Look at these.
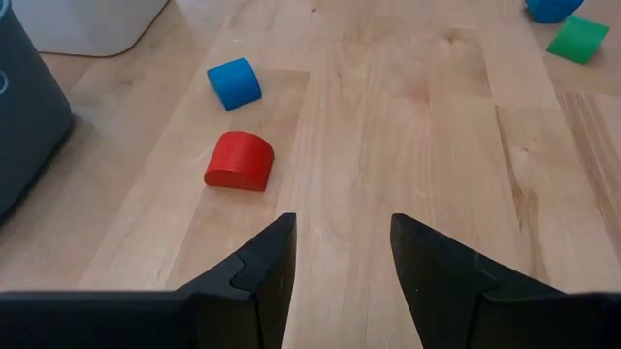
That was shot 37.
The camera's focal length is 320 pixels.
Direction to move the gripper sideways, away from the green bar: left.
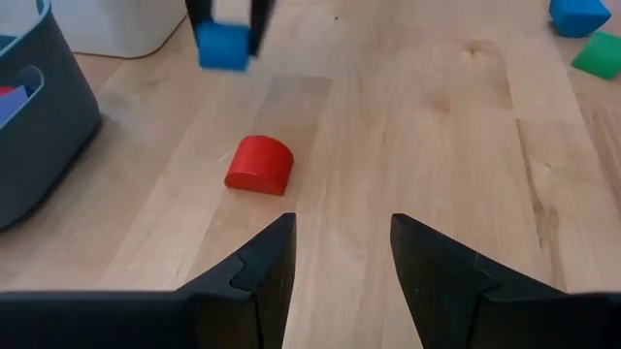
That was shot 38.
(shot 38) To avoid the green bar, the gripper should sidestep left.
